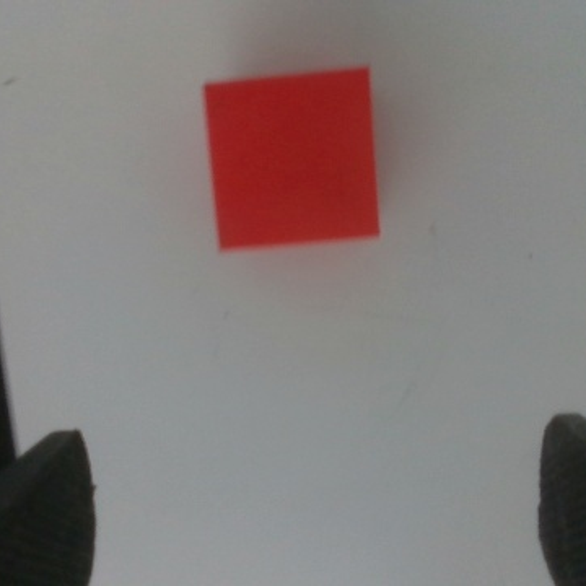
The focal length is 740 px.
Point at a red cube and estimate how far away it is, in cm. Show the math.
Pixel: (288, 122)
Endpoints: (286, 77), (301, 242)
Size in pixels = sqrt((301 - 286)^2 + (242 - 77)^2) = 166 px
Real size: about 4.8 cm
Distance = focal length * real size / size in pixels = 740 * 4.8 / 166 = 21.4 cm
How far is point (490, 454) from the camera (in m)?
0.280
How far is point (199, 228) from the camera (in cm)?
27.7
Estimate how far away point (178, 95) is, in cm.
27.2
